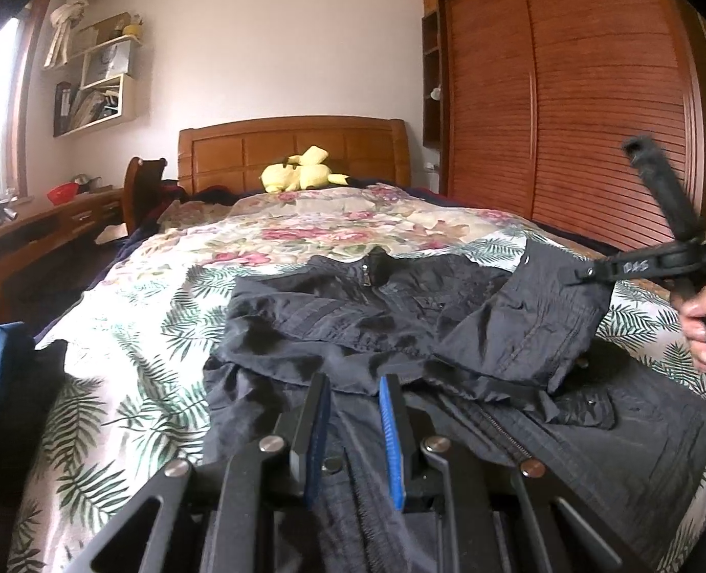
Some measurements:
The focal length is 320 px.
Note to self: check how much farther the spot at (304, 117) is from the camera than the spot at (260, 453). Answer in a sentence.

Subtracting the depth of the spot at (260, 453) from that of the spot at (304, 117) gives 167 cm.

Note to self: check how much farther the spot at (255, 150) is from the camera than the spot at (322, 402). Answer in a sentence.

Subtracting the depth of the spot at (322, 402) from that of the spot at (255, 150) gives 159 cm.

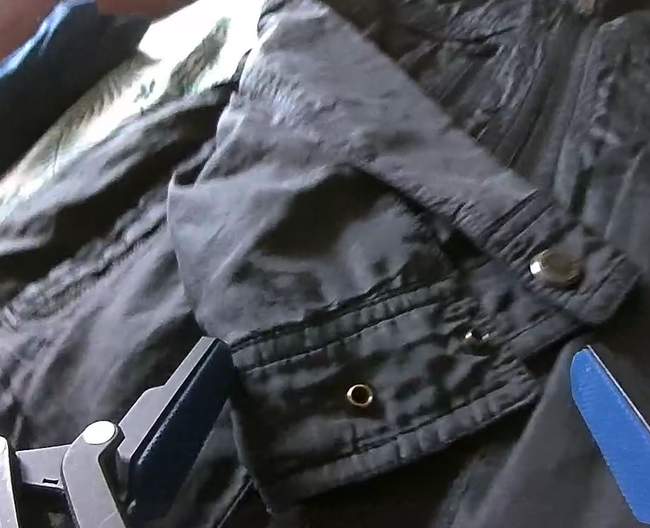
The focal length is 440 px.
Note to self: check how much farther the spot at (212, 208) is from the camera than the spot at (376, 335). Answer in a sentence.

Subtracting the depth of the spot at (376, 335) from that of the spot at (212, 208) gives 4 cm.

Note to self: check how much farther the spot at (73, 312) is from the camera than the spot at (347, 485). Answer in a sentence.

Subtracting the depth of the spot at (347, 485) from that of the spot at (73, 312) gives 6 cm.

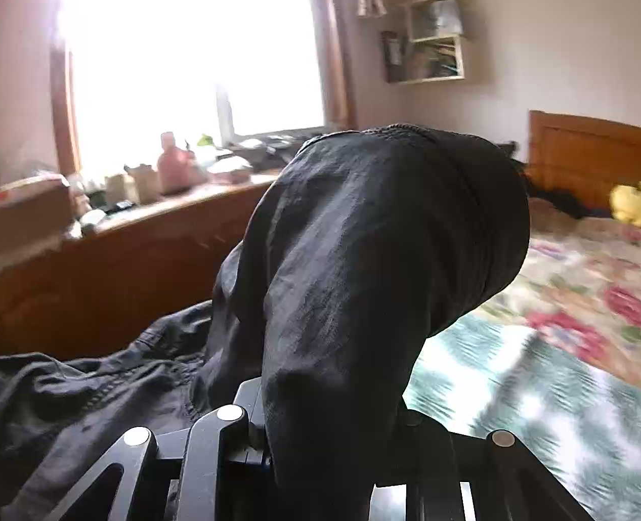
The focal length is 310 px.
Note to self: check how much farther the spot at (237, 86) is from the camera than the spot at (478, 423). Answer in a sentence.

Subtracting the depth of the spot at (478, 423) from that of the spot at (237, 86) gives 96 cm.

